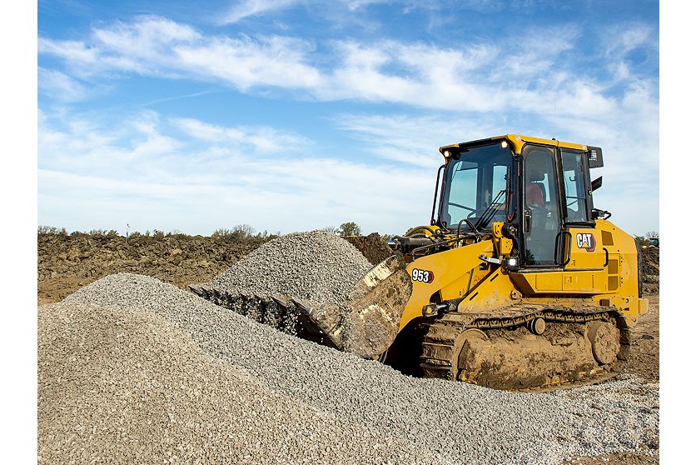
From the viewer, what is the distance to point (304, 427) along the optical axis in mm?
4691

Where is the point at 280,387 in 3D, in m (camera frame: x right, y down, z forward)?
(-0.62, 1.45, 5.40)

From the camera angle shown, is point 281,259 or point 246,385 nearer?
point 246,385

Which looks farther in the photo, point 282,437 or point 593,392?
point 593,392

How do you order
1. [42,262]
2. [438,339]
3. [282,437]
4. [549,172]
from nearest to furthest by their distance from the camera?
[282,437]
[438,339]
[549,172]
[42,262]

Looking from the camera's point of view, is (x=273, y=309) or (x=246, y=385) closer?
(x=246, y=385)

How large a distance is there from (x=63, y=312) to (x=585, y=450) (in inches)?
219

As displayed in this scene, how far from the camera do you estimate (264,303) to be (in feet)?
23.8

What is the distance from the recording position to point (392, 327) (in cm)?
647

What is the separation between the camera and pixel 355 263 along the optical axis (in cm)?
795

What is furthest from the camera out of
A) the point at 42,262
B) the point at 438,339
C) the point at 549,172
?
the point at 42,262

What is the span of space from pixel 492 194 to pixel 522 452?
139 inches

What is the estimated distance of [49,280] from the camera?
51.2 feet

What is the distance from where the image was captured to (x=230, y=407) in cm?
482

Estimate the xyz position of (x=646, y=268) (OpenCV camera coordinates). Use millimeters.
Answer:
(11115, 1350, 21594)

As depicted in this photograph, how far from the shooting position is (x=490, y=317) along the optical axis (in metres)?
6.68

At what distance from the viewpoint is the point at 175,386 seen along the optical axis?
500 centimetres

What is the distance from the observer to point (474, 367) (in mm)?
6484

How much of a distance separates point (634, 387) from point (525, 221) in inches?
107

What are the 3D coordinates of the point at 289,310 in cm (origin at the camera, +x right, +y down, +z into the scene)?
(-69, 92, 681)

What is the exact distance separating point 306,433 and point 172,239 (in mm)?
15177

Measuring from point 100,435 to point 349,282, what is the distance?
3490mm

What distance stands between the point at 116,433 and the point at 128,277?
4468mm
